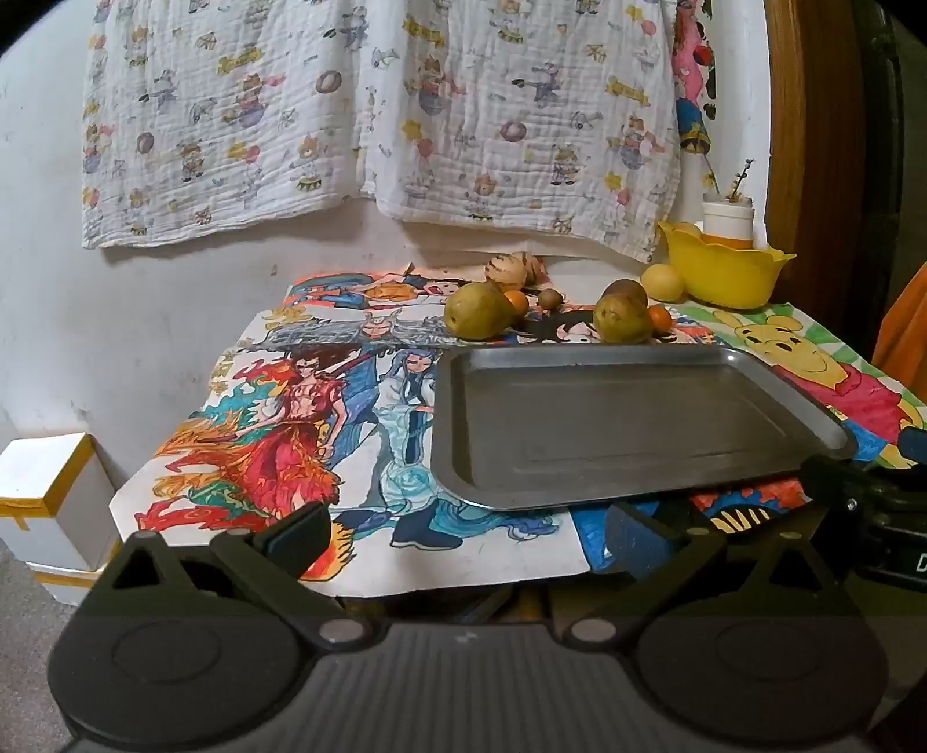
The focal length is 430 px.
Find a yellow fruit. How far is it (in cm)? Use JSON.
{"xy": [478, 312], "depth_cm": 38.8}
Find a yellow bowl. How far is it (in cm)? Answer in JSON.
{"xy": [732, 278], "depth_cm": 48.6}
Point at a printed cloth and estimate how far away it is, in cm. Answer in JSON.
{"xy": [500, 113], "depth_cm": 49.3}
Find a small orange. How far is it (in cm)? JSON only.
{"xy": [661, 320], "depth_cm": 43.2}
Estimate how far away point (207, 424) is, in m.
0.28
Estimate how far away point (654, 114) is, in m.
0.49
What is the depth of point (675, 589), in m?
0.07
